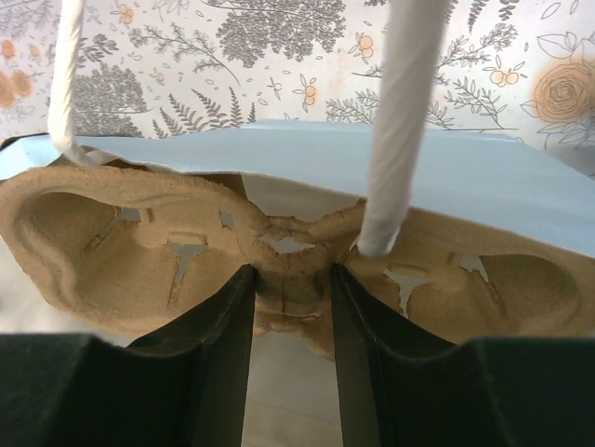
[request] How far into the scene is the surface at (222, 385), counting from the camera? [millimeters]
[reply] 81
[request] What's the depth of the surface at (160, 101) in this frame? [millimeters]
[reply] 385
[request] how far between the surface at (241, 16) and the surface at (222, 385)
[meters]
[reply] 0.333
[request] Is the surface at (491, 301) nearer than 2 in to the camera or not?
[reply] no
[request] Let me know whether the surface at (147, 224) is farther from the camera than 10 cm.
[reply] yes
